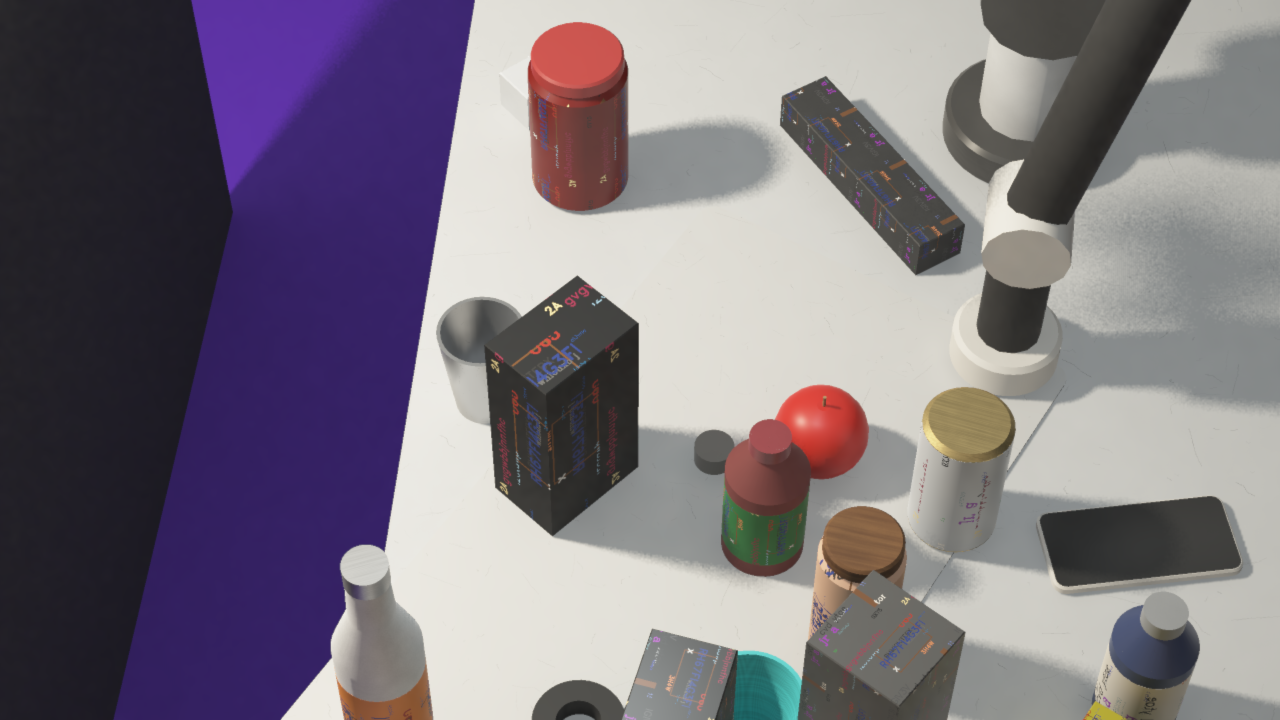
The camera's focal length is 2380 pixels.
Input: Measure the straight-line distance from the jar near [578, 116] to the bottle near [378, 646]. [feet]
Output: ~1.7 feet
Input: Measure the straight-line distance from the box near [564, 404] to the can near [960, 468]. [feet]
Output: ~0.9 feet
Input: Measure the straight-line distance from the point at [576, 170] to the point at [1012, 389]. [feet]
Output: ~1.3 feet
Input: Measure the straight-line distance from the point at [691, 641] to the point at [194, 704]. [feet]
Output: ~3.8 feet
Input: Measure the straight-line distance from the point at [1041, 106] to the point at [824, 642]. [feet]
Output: ~2.1 feet
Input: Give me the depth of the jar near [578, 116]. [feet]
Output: ~6.1 feet
